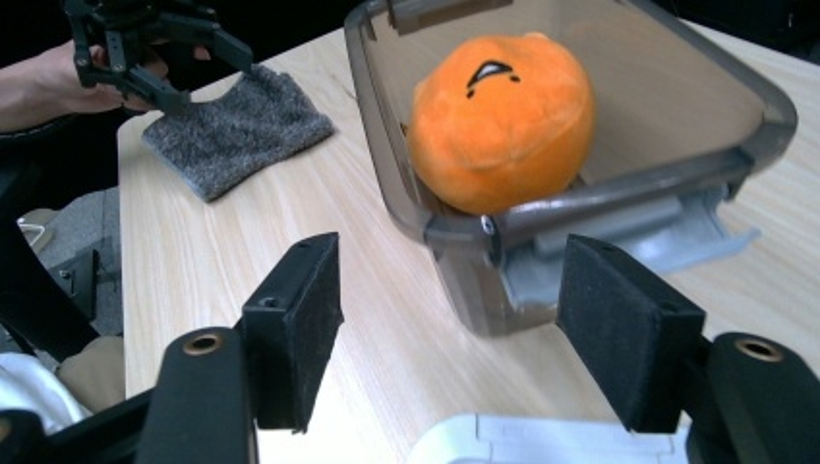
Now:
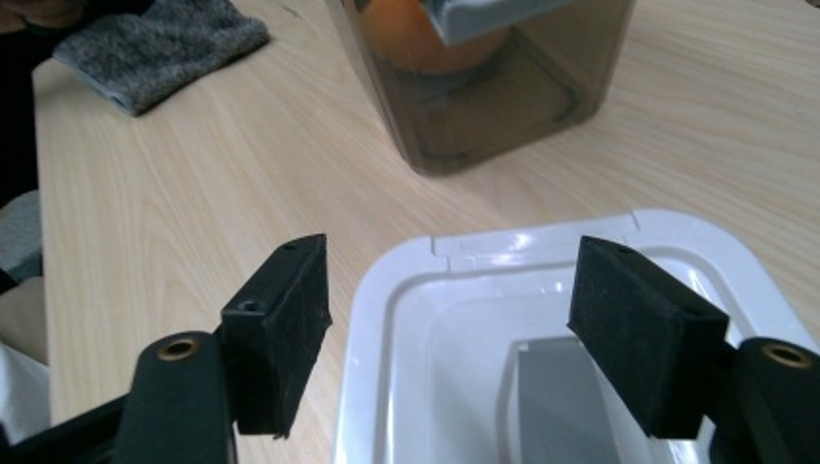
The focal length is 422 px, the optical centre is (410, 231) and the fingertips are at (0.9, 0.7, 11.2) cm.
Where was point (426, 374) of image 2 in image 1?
out of view
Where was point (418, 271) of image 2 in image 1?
[463, 454]
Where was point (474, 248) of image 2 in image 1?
[515, 436]
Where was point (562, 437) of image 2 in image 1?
out of view
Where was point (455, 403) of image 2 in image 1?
out of view
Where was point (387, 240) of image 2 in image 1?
[434, 400]
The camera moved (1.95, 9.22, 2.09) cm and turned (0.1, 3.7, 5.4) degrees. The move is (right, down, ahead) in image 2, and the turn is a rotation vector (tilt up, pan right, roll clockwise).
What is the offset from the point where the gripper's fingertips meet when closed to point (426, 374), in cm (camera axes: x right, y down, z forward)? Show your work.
Same point in image 1: out of view, so can't triangulate
Depth: about 16.2 cm
Right of the camera = (x - centre x) * depth / focal length = (426 - 410) * 16.2 / 422 = 0.6 cm
Down from the camera = (y - centre y) * depth / focal length = (374 - 231) * 16.2 / 422 = 5.5 cm
From the fingertips = (right, down, depth) - fingertips = (0.6, 5.5, 16.2) - (0.9, 0.7, 11.2) = (-0.3, 4.8, 5.0) cm
Between the fingers? no
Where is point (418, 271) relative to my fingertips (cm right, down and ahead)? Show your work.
Same point in image 1: (463, 454)
Lens distortion: small
Corrected for the turn = (463, 454) rotated by (-0.1, -3.7, -5.4) degrees = (456, 449)
Disparity in y = 449 - 271 = 178 px
Pixels from centre = 449 - 231 = 218 px
Depth = (focal length * move down - pixels from centre * move ahead) / disparity = (422 * 9.22 - 218 * 2.09) / 178 = (3890.84 - 455.62) / 178 = 3435.22 / 178 = 19.3 cm
Right of the camera = (x - centre x) * depth / focal length = (418 - 410) * 19.3 / 422 = 0.4 cm
Down from the camera = (y - centre y) * depth / focal length = (271 - 231) * 19.3 / 422 = 1.8 cm
From the fingertips = (right, down, depth) - fingertips = (0.4, 1.8, 19.3) - (0.9, 0.7, 11.2) = (-0.5, 1.1, 8.1) cm
Between the fingers? no
